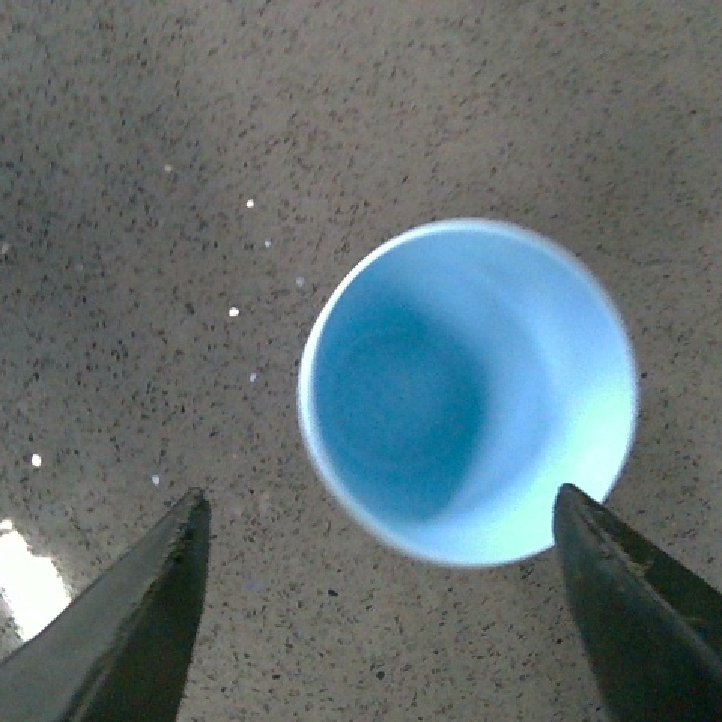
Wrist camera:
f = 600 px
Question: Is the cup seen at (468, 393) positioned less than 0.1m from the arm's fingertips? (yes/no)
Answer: No

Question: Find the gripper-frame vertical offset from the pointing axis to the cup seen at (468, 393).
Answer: 0.053m down

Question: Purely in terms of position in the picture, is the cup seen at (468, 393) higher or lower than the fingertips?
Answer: Higher

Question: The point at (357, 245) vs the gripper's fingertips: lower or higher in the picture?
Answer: Higher

